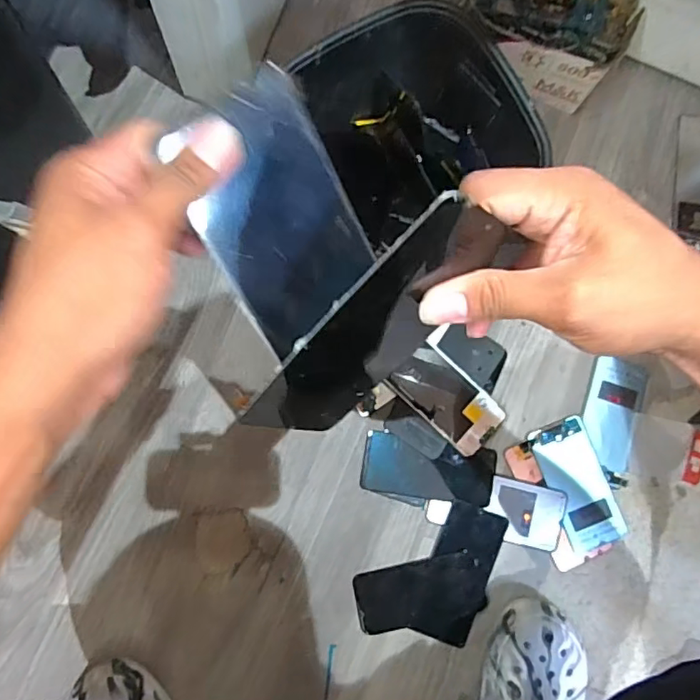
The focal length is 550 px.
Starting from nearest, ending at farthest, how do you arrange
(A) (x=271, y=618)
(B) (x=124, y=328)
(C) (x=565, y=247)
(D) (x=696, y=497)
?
(B) (x=124, y=328)
(C) (x=565, y=247)
(A) (x=271, y=618)
(D) (x=696, y=497)

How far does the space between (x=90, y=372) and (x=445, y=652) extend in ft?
1.80

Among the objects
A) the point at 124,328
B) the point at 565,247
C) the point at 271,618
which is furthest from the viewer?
the point at 271,618

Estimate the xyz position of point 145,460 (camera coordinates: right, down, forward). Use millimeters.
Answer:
(-230, 127, 615)

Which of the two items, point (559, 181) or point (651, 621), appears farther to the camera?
point (651, 621)

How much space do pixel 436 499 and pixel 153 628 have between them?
0.34 m

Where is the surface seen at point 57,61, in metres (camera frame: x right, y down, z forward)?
(-0.344, -0.335, 0.682)

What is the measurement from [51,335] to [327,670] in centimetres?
53.3

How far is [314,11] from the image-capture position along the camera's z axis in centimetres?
73.2

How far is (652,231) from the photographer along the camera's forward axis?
0.24 metres

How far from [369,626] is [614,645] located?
0.964ft

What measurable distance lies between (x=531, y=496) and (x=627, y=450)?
0.14 metres

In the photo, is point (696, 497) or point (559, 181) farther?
point (696, 497)

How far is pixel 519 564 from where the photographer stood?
0.63 m

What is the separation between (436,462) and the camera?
640 mm

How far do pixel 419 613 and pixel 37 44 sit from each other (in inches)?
31.28

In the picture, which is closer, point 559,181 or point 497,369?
point 559,181

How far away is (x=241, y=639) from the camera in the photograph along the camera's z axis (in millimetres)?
587

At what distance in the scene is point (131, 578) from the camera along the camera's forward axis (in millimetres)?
591

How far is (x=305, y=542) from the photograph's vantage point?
61.7 centimetres

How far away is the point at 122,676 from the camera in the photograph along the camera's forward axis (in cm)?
54.2

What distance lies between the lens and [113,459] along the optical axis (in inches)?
24.13

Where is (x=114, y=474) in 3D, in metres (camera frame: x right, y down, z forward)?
(-0.264, 0.142, 0.611)
